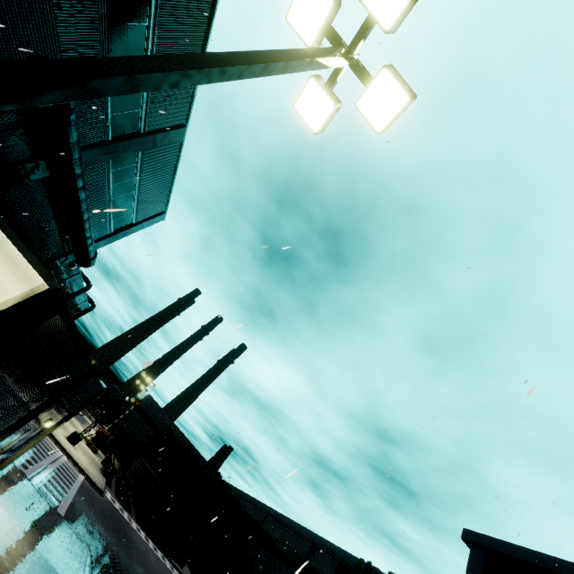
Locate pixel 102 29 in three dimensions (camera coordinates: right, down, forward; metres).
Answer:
(-5.82, -8.14, 9.06)

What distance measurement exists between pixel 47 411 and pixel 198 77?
1082cm

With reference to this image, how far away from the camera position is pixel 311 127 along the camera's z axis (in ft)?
17.7

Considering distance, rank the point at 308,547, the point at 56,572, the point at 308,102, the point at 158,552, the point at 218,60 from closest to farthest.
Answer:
the point at 218,60, the point at 308,102, the point at 56,572, the point at 308,547, the point at 158,552

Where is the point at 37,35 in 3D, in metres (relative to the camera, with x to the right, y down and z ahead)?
(-7.04, -7.09, 8.09)

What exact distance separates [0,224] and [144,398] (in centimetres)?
6125

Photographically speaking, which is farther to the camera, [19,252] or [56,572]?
[56,572]

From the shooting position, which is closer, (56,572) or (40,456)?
(56,572)

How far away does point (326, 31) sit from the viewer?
4461mm

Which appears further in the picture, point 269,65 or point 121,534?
point 121,534

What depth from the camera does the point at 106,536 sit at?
2047 centimetres

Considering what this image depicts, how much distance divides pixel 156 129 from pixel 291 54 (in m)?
13.5

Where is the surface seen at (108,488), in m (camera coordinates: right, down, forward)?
(-20.89, 23.50, 33.50)

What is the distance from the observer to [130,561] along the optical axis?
68.8 feet

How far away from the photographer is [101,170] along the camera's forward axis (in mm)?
13992

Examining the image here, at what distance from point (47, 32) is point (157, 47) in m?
3.67

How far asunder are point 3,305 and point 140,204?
59.5ft

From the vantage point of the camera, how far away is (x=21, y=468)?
1655 cm

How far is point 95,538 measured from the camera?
18453 millimetres

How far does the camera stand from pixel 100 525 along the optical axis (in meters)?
21.2

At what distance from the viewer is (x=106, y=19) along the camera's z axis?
8906mm

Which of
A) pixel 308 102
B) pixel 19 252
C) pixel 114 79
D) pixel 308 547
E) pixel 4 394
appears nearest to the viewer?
pixel 114 79

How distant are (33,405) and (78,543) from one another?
12.7 meters
